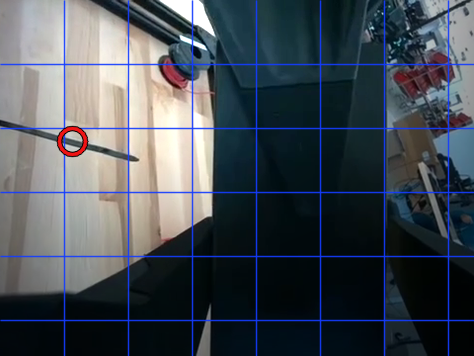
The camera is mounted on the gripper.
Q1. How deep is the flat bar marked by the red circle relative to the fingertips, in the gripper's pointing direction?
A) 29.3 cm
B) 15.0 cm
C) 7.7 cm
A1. A

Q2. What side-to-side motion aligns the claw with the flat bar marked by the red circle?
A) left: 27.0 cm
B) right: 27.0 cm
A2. A

